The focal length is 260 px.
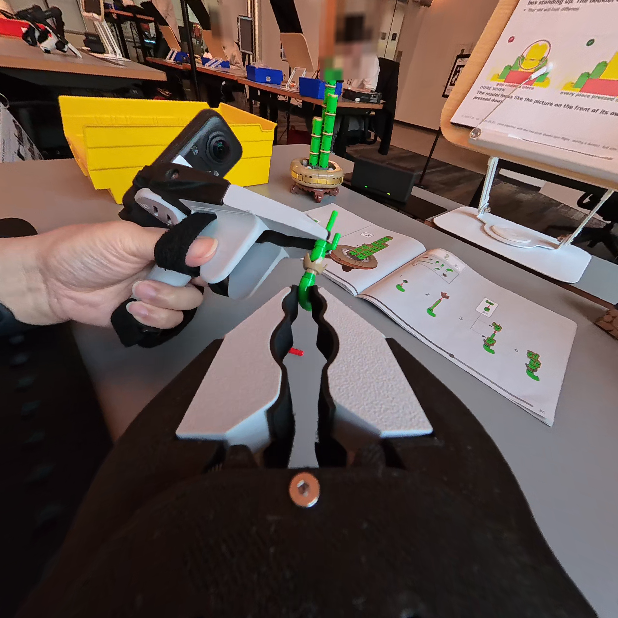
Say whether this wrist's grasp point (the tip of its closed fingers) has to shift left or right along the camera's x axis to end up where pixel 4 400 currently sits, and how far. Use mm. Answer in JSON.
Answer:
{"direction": "left", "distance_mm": 177}

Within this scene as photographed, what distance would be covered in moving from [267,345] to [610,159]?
43.5cm

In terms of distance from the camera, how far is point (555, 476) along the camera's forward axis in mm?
175

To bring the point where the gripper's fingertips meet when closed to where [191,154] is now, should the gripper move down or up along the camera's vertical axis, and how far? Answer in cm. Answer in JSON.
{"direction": "up", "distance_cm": 11.5}

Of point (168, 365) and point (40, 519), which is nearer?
point (40, 519)

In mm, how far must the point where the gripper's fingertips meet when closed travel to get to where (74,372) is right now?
170

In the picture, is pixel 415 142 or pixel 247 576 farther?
pixel 415 142

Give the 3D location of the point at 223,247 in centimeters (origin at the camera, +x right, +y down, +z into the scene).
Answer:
(-5.1, -3.7, 15.3)

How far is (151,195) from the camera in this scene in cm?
17.7

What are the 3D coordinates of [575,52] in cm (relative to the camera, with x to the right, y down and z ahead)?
(31.0, -29.8, 30.1)

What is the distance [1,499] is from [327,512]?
0.17 meters

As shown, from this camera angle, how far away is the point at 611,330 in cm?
29.0

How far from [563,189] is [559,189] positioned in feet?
0.18

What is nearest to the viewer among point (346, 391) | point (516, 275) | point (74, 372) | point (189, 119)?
point (346, 391)

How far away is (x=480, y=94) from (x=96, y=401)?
55.8 centimetres

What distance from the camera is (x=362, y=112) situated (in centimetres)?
225.0

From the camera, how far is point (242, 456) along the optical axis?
5.8cm

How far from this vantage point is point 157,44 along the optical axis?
3.92 metres

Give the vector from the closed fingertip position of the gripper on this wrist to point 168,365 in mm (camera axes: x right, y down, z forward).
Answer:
(-109, 57, 50)

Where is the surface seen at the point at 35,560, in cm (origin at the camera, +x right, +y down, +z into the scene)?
(-11.4, 10.5, 10.8)

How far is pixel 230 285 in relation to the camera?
186mm

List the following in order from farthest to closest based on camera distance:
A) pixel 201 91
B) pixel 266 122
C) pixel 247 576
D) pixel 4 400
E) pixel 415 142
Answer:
pixel 415 142 → pixel 201 91 → pixel 266 122 → pixel 4 400 → pixel 247 576

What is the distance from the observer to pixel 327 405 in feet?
0.24

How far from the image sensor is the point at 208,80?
296.2 centimetres

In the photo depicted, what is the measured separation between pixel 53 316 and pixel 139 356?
5.9cm

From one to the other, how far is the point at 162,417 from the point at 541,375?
1.001 feet

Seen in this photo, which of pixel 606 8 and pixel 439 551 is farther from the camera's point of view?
pixel 606 8
